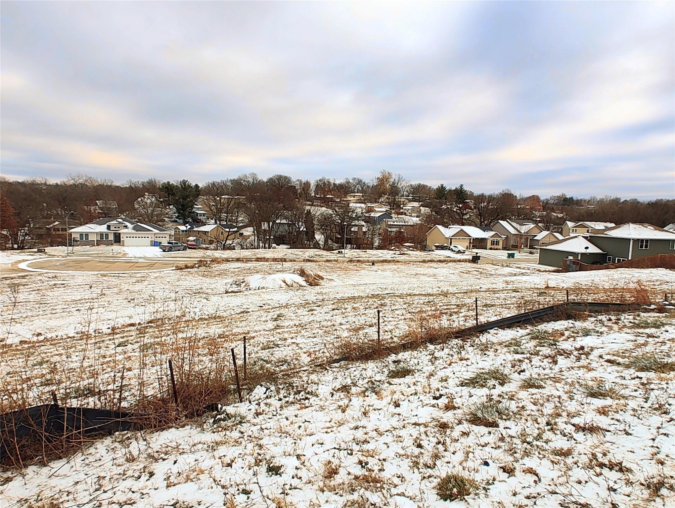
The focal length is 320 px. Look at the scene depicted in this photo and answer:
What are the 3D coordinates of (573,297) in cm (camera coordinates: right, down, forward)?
(964, 176, 1324)

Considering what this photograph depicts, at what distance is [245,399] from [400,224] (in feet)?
223

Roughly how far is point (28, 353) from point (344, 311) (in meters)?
9.06

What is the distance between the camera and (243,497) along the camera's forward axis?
3344 mm

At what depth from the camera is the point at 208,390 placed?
5270 mm

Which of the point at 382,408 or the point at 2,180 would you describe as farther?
the point at 2,180

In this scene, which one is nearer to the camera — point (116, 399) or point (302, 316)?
point (116, 399)

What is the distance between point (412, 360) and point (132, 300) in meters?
15.2

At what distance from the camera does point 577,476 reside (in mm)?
3266

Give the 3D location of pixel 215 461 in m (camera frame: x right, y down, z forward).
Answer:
(-1.47, 2.51, 3.91)

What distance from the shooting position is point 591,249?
34.3 meters

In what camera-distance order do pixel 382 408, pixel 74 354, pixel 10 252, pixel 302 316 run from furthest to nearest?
pixel 10 252 → pixel 302 316 → pixel 74 354 → pixel 382 408

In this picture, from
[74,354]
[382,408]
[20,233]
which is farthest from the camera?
[20,233]

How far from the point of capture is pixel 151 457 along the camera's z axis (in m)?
4.02

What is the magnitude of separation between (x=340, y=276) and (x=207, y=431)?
2218 centimetres

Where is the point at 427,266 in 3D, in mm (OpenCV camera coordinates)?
(10155, 1360, 36531)

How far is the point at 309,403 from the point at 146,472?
2.31m

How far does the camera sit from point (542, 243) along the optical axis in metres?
61.9

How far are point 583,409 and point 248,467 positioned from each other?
4.44 metres

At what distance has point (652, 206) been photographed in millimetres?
79812

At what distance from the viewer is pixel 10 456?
12.7 feet

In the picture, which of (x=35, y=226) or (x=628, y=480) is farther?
(x=35, y=226)

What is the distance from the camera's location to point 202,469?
12.4 ft
